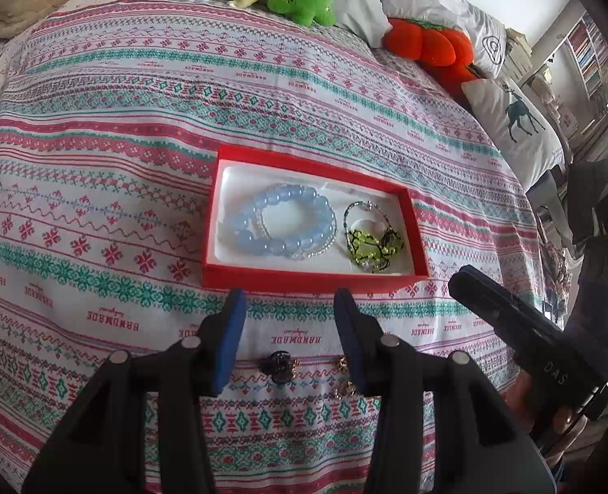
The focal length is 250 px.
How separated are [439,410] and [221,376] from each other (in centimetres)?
7.6

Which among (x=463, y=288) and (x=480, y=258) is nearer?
(x=463, y=288)

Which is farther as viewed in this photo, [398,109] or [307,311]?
[398,109]

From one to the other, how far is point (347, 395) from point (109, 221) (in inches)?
9.35

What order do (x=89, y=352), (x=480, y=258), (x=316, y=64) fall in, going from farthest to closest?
(x=480, y=258) → (x=316, y=64) → (x=89, y=352)

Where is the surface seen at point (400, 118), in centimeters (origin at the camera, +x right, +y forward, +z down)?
(16.4, 35.3, -20.9)

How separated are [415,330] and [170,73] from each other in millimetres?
393

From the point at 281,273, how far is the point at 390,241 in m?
0.12

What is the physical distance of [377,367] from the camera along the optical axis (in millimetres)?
74

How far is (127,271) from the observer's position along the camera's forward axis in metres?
0.14

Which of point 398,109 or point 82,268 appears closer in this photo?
point 82,268

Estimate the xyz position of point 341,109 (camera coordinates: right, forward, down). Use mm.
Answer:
(54, 305, -188)

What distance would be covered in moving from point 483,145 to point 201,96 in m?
0.51

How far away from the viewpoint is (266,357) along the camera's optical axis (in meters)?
0.17

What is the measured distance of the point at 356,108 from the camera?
0.32 meters

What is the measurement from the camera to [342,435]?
16.4 cm

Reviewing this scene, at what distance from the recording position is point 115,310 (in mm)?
133

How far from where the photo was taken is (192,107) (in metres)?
0.20

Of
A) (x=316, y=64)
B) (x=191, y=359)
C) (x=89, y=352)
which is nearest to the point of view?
(x=191, y=359)

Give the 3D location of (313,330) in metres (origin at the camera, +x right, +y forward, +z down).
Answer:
(0.008, 0.190, 0.066)

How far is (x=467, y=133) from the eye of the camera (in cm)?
38.4

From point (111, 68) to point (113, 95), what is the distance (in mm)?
82

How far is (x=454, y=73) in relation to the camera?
53.7cm
